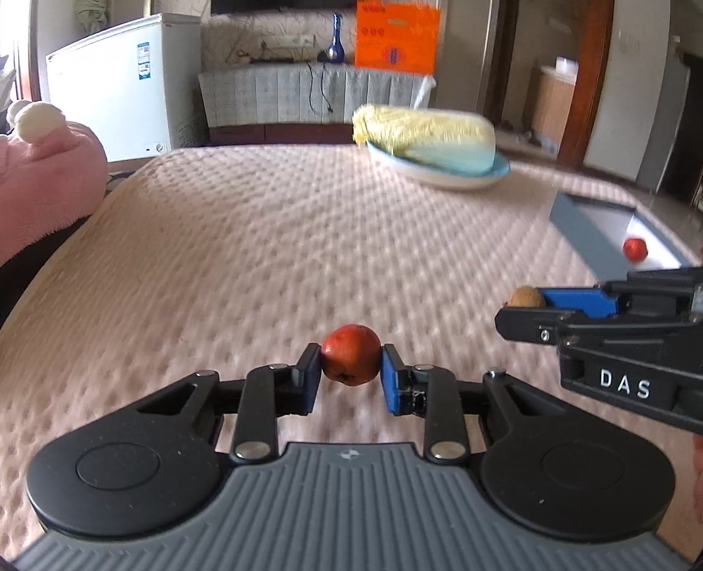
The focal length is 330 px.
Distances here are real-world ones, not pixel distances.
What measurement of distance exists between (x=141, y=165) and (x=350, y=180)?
349 millimetres

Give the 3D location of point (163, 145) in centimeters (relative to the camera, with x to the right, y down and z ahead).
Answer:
(-97.1, -71.4, 139.4)

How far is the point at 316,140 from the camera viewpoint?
1648mm

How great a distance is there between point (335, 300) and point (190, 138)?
1.808 meters

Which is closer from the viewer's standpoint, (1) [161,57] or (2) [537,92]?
(1) [161,57]

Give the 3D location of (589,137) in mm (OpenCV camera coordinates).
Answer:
(1947, -1188, 1965)

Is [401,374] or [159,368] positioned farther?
[159,368]

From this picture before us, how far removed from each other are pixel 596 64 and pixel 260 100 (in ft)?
8.083

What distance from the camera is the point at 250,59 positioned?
1644 millimetres

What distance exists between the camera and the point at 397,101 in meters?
1.507

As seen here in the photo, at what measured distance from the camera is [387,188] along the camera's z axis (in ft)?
1.244

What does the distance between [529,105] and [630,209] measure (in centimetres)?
340.7

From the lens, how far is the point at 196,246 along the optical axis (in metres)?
0.266

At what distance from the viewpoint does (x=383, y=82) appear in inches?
56.53

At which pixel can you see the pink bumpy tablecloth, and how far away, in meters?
(263, 245), 0.276 meters

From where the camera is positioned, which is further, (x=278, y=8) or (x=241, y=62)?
(x=241, y=62)

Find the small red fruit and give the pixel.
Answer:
(351,359)

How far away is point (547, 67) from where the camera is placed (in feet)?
7.853

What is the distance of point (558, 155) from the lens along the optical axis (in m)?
2.330
